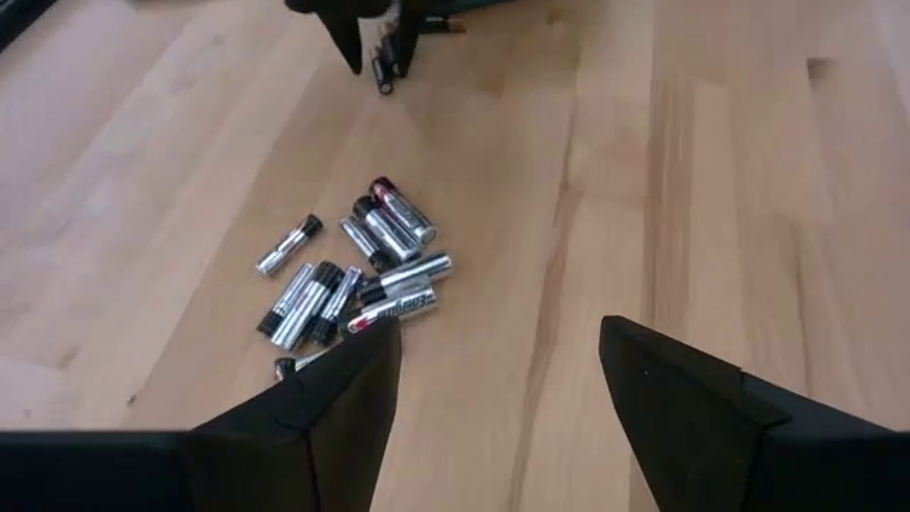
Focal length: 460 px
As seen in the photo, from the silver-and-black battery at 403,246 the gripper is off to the right.
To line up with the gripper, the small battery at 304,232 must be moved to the right in this image.
